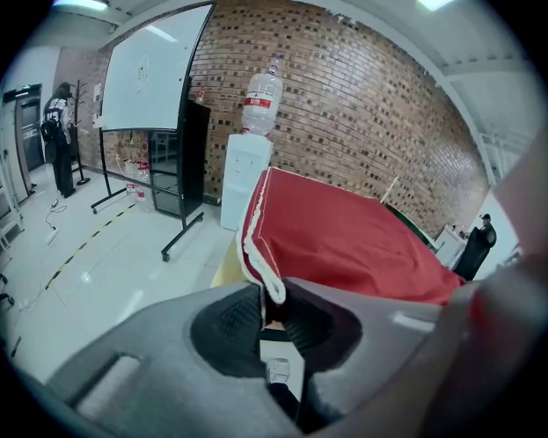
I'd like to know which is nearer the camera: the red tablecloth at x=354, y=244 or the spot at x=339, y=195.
The red tablecloth at x=354, y=244.
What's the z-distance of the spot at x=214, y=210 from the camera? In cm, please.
144.6 centimeters.
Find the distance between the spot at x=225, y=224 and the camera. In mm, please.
1222 millimeters.
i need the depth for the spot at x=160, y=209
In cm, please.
113.5 centimeters.
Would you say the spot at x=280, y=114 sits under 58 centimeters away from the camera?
No.
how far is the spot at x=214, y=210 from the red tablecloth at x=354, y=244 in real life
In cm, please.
148.4 centimeters.
